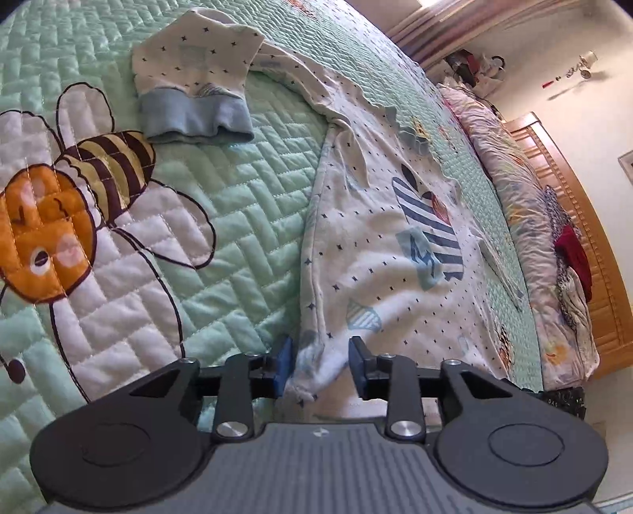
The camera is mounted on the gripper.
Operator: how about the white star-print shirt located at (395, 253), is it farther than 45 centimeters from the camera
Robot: No
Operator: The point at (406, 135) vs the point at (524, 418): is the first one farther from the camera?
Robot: Yes
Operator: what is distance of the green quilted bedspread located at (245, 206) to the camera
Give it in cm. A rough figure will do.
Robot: Roughly 17 centimeters from the viewpoint.
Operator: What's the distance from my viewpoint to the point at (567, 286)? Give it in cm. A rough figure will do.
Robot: Estimated at 77 centimeters.
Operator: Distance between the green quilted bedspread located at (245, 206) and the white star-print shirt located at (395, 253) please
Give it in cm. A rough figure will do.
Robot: About 14 centimeters.
